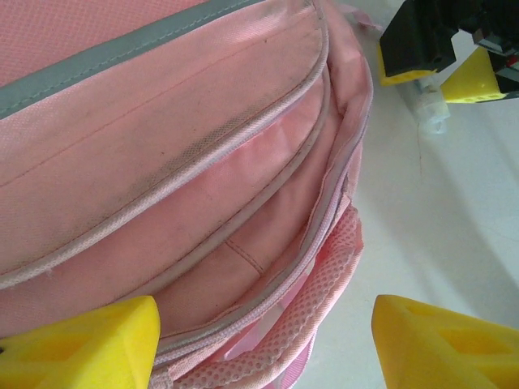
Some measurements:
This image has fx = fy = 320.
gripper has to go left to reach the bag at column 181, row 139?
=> yep
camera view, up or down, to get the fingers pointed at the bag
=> up
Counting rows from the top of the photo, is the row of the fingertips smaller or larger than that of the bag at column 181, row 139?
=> larger
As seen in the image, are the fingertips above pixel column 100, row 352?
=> yep
